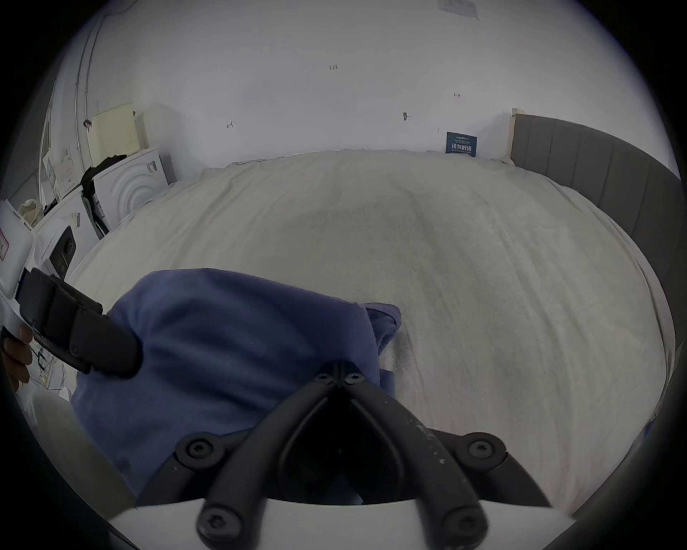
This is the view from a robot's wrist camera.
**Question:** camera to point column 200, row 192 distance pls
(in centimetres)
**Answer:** 50.1 centimetres

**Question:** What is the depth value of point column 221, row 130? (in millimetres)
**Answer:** 880 millimetres

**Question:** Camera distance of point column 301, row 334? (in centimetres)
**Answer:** 11.2 centimetres

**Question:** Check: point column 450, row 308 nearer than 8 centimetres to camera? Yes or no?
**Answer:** no

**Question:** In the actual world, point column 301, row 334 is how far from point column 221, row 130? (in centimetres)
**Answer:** 139.3 centimetres

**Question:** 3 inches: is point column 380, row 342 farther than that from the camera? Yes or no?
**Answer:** yes

